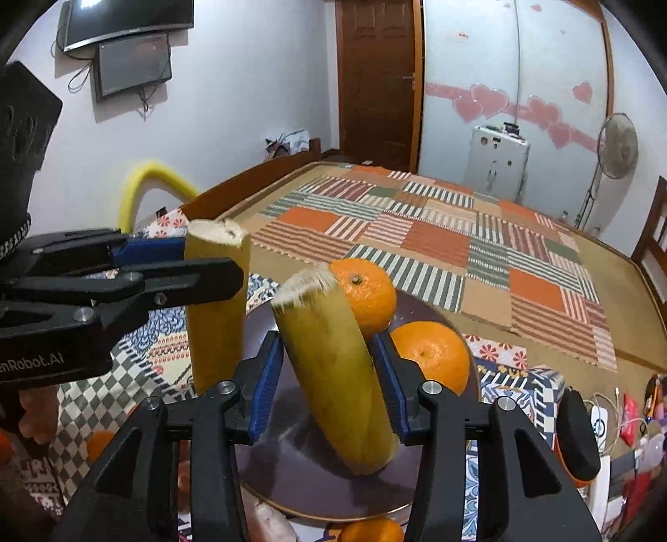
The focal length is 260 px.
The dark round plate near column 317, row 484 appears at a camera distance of five inches.
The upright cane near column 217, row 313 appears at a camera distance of five inches.
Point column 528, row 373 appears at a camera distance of seven inches.
